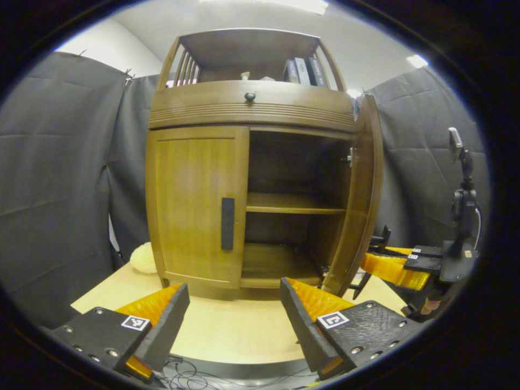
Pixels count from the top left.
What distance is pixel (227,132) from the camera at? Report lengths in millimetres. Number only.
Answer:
404
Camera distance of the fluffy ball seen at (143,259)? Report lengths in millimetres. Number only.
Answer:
547
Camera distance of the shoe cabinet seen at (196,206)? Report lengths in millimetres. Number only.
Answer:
429
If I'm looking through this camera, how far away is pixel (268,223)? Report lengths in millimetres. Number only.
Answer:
839
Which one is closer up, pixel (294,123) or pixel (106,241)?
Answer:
pixel (294,123)
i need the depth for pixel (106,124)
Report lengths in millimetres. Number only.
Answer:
690
